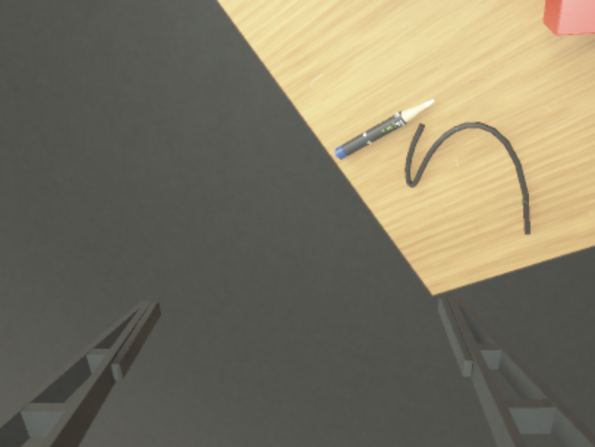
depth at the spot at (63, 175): 159.6 cm.
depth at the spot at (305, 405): 201.6 cm.
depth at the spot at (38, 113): 145.3 cm.
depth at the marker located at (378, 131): 35.4 cm.
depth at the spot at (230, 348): 192.6 cm.
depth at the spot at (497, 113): 32.7 cm.
